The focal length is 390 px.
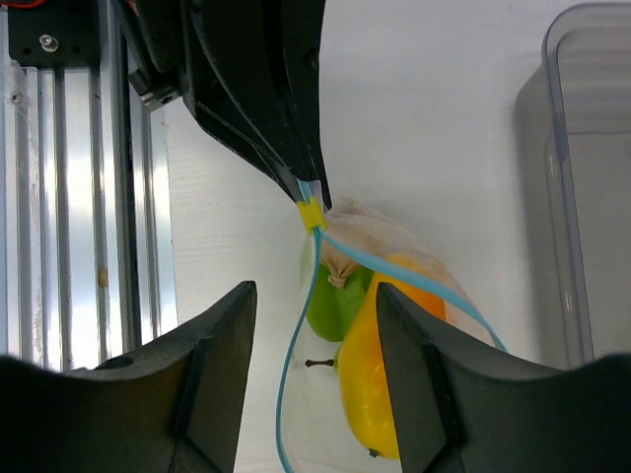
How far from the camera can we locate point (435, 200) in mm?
353

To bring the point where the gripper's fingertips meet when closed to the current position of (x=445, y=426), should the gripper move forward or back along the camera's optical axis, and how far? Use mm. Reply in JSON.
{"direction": "back", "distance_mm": 79}

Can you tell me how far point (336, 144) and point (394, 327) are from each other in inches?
10.33

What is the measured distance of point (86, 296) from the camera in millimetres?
316

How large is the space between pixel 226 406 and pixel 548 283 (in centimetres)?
34.6

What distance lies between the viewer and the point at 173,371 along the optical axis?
68mm

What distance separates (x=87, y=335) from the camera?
1.026 ft

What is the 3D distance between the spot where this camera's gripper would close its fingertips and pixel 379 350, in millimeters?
71

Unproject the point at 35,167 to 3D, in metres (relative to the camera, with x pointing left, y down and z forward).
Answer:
(0.240, -0.062, 0.322)

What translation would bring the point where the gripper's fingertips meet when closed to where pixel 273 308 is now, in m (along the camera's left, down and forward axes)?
(0.037, 0.039, 0.180)

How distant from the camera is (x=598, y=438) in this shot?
37 millimetres

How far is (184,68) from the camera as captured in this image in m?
0.15

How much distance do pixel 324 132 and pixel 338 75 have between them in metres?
0.06

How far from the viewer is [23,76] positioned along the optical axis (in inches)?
12.96

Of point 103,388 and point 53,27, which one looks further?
point 53,27

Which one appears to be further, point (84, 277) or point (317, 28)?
point (84, 277)

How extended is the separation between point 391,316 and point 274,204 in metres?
0.23

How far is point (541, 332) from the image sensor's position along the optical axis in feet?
1.14

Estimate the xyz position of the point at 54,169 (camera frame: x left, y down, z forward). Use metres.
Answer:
(0.225, -0.060, 0.325)

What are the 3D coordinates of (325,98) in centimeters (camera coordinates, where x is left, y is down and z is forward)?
(-0.6, -13.1, 35.4)

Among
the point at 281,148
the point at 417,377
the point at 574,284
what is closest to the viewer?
the point at 417,377

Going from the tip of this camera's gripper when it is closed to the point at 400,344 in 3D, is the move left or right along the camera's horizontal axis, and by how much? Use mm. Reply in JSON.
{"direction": "right", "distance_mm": 24}

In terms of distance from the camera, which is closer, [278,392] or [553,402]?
[553,402]

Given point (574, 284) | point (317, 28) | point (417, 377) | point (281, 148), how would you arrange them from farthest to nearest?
point (574, 284), point (281, 148), point (317, 28), point (417, 377)

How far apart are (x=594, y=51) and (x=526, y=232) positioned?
0.530ft

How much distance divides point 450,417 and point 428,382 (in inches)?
0.52

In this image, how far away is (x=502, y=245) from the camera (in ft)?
1.16
